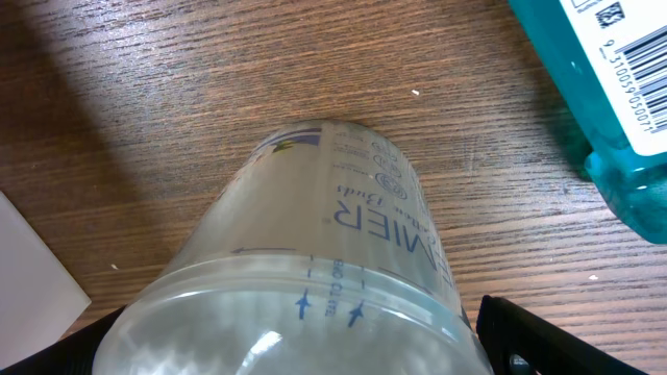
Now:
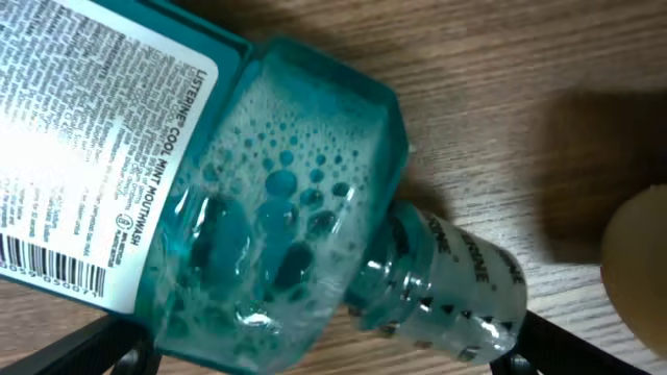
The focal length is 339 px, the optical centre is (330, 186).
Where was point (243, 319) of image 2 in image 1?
out of view
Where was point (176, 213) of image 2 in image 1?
out of view
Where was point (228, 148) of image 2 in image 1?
out of view
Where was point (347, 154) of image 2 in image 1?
out of view
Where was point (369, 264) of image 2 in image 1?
out of view
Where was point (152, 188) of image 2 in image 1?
out of view
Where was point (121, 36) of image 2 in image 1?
out of view
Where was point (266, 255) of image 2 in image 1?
out of view
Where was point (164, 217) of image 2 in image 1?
out of view
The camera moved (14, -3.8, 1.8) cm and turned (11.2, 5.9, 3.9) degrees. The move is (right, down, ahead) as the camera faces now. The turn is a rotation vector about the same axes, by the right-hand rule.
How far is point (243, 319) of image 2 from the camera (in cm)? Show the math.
Same point in image 1: out of view, so can't triangulate
Depth ≈ 6.4 cm
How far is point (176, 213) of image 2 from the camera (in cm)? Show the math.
Same point in image 1: out of view, so can't triangulate
Depth ≈ 6.3 cm
